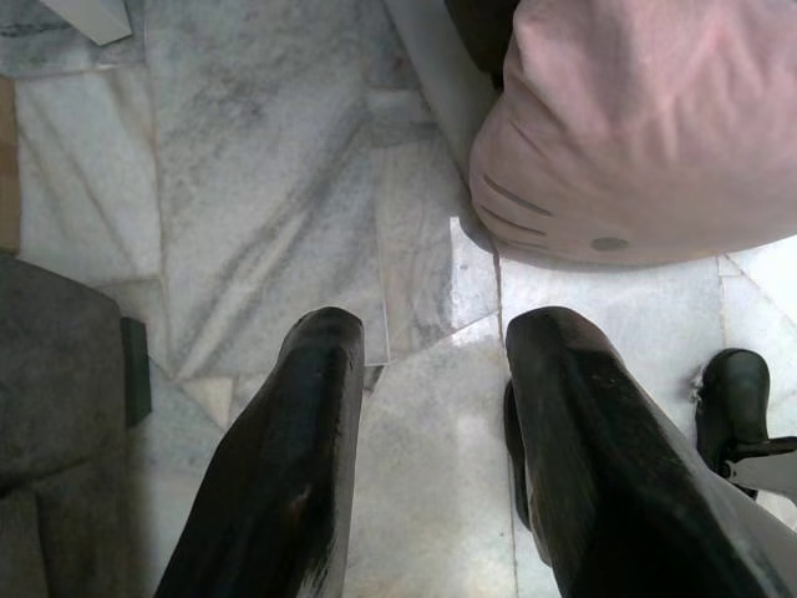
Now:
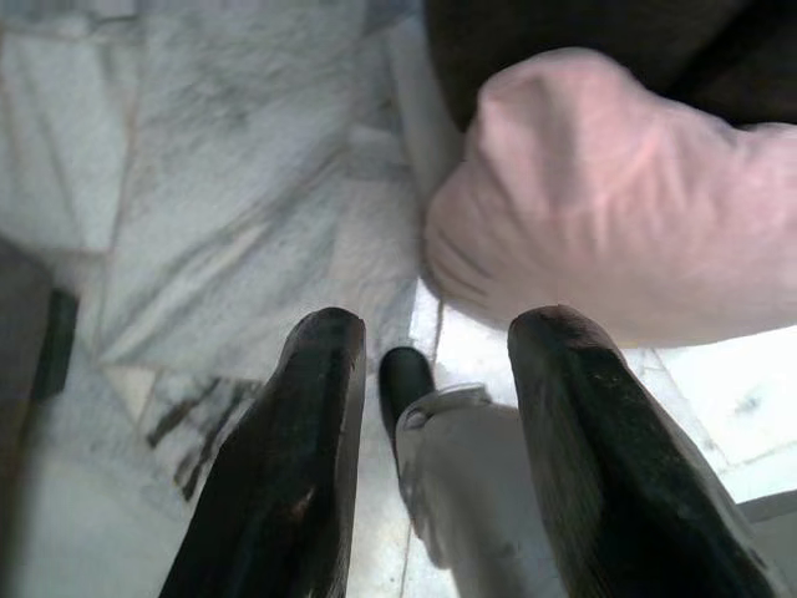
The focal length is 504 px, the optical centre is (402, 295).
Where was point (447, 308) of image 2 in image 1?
[503, 258]
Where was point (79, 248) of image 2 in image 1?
[133, 275]
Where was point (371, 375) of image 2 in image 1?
[440, 340]
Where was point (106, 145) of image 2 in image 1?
[134, 169]
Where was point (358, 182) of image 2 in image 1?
[386, 150]
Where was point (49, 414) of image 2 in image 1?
[144, 437]
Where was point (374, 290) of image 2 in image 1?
[426, 256]
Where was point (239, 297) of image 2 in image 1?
[295, 290]
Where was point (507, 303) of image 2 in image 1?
[568, 238]
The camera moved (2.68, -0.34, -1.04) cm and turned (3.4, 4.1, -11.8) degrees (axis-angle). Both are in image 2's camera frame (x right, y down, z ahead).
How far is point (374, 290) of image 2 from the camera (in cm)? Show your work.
Match in image 1: (426, 256)
Lens distortion: small
Without the rotation = (426, 256) rotated by (-3.4, -4.1, 11.8) degrees = (395, 288)
Shift in x = 395 - 374 = 21 px
Pixels from centre = 395 - 402 = -7 px
Depth = (focal length * move right - pixels from centre * move ahead) / shift = (504 * 2.68 - (-7) * (-1.04)) / 21 = (1350.72 - 7.28) / 21 = 1343.44 / 21 = 64.0 cm
